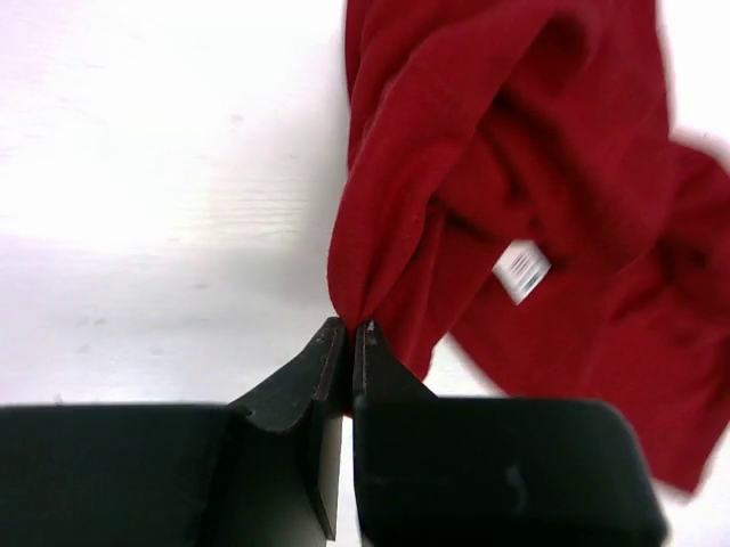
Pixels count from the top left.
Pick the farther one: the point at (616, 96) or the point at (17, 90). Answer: the point at (616, 96)
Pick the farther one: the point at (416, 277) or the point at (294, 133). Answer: the point at (294, 133)
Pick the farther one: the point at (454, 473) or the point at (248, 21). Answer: the point at (248, 21)
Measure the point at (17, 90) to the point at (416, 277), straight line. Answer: 20.9 cm
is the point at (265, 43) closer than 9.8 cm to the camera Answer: no
